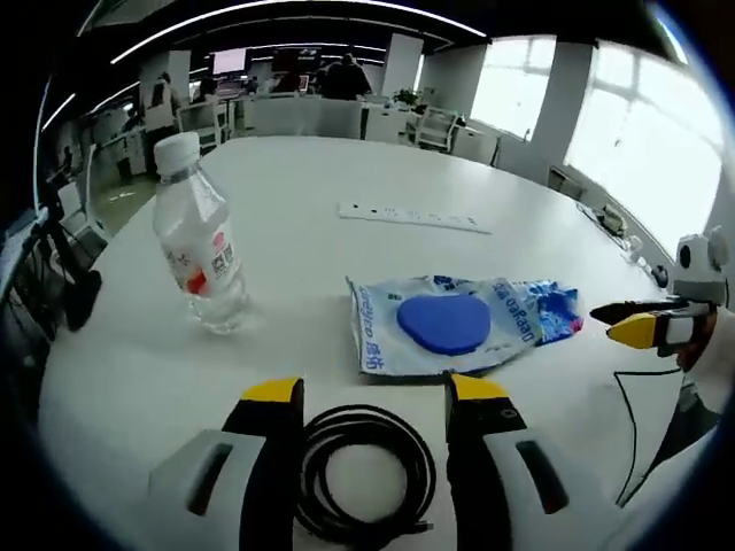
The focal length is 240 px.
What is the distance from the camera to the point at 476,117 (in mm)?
3310

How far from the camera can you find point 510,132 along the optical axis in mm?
2621

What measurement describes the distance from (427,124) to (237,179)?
118.07 inches

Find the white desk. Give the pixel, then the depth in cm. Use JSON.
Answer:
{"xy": [346, 172], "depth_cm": 52.9}

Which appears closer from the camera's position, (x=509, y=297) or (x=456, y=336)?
(x=456, y=336)

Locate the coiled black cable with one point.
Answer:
[365,468]

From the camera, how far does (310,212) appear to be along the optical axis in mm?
374

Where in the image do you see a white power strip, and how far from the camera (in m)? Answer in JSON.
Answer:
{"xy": [415, 215], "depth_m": 0.423}

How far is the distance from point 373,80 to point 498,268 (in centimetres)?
588.5

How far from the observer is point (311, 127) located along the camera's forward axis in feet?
2.710

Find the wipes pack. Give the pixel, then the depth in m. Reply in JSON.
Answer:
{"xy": [442, 325], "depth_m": 0.234}

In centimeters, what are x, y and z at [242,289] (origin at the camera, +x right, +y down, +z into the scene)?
(-11.7, 1.5, 19.3)

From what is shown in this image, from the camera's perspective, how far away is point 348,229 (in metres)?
0.357

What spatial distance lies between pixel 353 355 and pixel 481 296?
0.173 metres

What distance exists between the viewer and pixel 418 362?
0.203 m

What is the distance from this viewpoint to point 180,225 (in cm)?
11.5

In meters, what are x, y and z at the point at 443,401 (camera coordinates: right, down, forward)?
(0.061, 0.114, 0.188)

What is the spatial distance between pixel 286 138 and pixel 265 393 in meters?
0.893

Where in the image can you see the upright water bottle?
(201,234)

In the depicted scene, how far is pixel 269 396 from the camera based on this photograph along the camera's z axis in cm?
8.4

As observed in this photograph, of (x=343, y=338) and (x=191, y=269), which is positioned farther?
(x=343, y=338)

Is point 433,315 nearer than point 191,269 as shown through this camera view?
No
